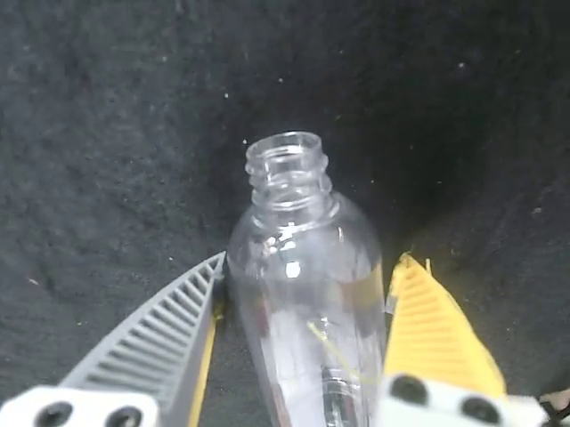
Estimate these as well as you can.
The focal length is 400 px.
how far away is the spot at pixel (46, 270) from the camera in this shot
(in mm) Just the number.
131

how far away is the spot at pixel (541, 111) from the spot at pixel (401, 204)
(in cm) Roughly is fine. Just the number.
5

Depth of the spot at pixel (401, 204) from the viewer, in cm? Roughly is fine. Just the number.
13

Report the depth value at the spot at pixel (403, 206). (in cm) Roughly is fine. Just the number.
13

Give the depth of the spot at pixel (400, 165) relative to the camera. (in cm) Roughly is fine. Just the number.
12

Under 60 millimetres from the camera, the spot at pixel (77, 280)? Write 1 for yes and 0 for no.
0

